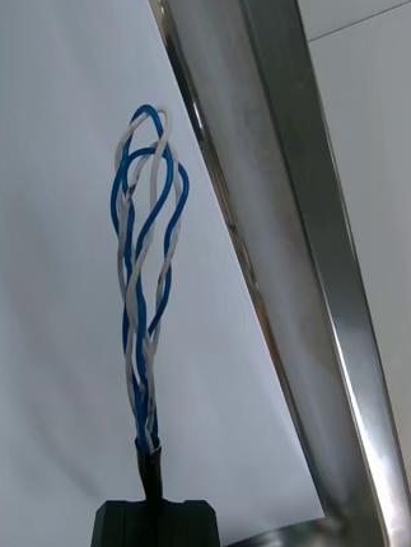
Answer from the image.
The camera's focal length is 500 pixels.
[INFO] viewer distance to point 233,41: 4.5 in.
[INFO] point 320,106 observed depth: 4.5 in.
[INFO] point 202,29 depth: 5.0 in.
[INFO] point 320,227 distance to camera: 4.9 in.
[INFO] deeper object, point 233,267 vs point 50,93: Point 233,267.
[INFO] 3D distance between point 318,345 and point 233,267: 1.3 in.
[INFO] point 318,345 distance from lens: 5.7 in.
